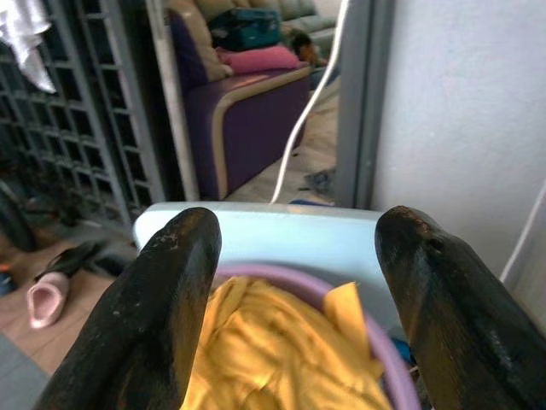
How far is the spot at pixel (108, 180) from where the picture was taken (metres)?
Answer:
1.260 metres.
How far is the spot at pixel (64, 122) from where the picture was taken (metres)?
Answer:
1.265 metres.
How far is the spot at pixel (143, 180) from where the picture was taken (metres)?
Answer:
1.232 metres.
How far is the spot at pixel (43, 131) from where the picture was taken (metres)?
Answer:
1.336 metres.
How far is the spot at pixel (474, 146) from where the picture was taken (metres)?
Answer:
0.651 metres.
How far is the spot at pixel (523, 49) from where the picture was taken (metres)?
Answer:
0.546 metres.
